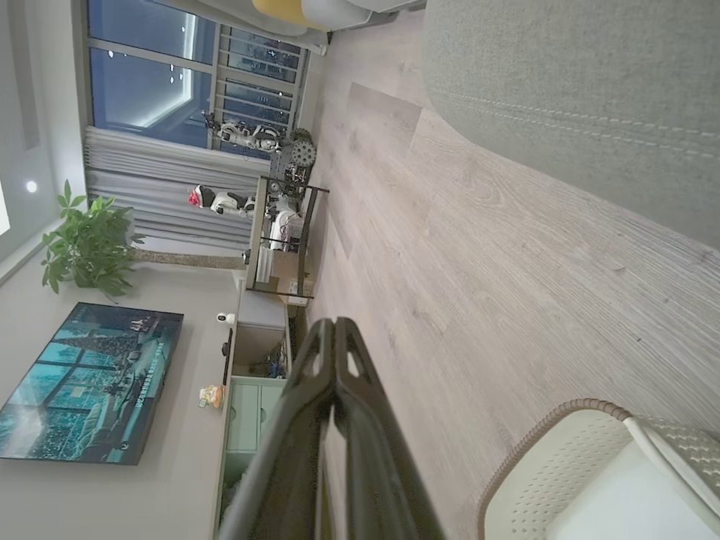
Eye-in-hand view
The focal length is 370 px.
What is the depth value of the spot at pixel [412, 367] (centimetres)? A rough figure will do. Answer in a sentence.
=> The camera is separated from the spot at pixel [412, 367] by 108 cm.
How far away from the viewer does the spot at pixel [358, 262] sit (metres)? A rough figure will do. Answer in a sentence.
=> The spot at pixel [358, 262] is at a depth of 1.70 m.
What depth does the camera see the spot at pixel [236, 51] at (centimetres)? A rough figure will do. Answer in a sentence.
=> Relative to the camera, the spot at pixel [236, 51] sits at a depth of 335 cm.
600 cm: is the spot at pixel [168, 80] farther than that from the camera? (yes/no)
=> no
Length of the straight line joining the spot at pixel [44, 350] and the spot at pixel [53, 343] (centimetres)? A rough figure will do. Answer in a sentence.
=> The spot at pixel [44, 350] and the spot at pixel [53, 343] sit about 6 cm from each other.
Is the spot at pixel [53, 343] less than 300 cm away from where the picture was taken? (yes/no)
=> yes
